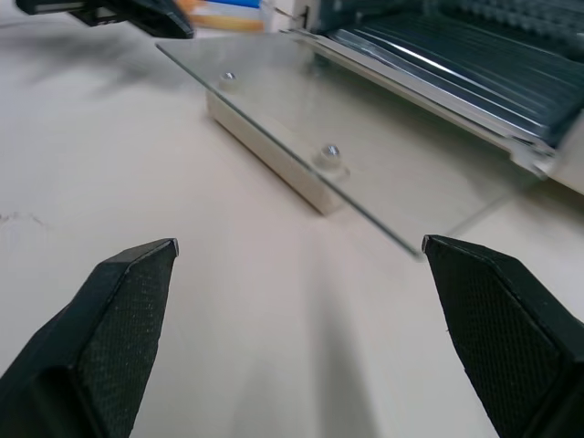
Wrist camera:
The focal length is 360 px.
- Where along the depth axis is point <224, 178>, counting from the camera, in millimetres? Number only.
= 220
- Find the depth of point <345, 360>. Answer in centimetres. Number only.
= 13.9
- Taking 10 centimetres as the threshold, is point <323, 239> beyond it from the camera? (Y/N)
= Y.
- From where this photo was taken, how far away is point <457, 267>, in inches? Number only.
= 3.4
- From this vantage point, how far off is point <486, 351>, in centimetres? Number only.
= 7.3
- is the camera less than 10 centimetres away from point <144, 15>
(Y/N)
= N.
